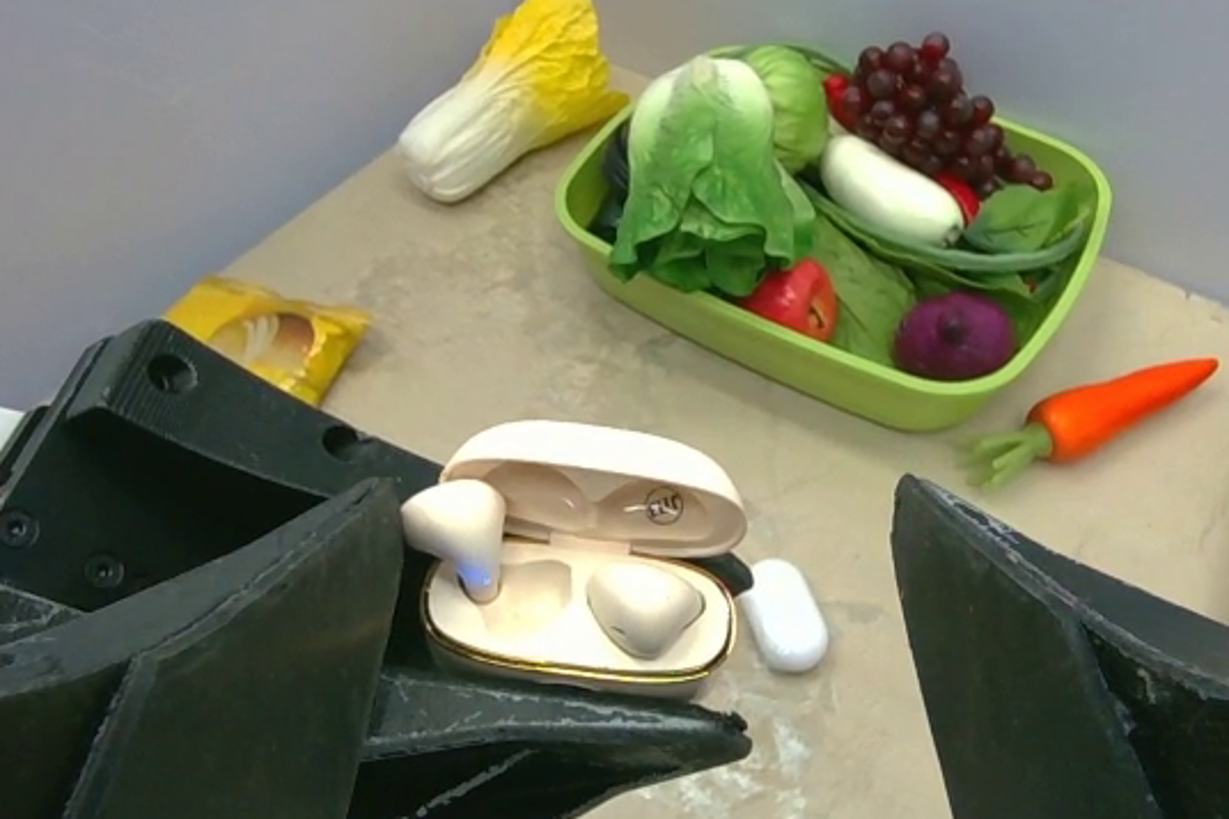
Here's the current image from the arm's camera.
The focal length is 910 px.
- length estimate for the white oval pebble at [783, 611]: 0.064 meters
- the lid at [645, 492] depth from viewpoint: 0.156 meters
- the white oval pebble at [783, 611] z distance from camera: 0.506 meters
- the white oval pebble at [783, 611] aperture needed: 0.040 meters
